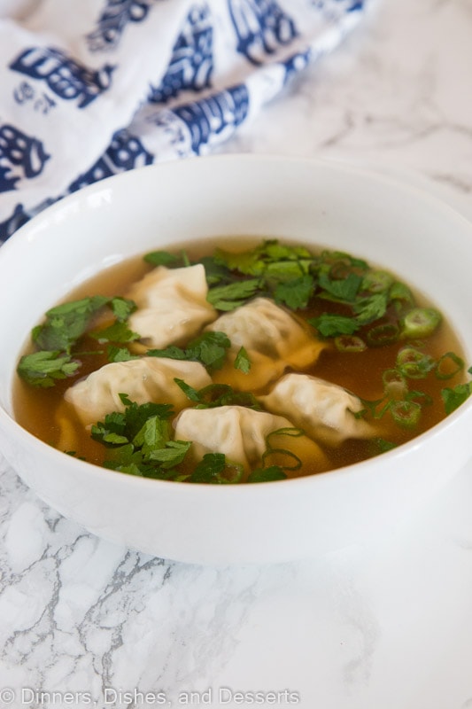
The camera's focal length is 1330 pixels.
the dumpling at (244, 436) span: 4.9 centimeters.
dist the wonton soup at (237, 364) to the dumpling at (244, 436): 4.5 centimeters.
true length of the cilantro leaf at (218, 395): 2.9 centimeters.
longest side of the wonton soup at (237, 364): 15.4 centimeters.
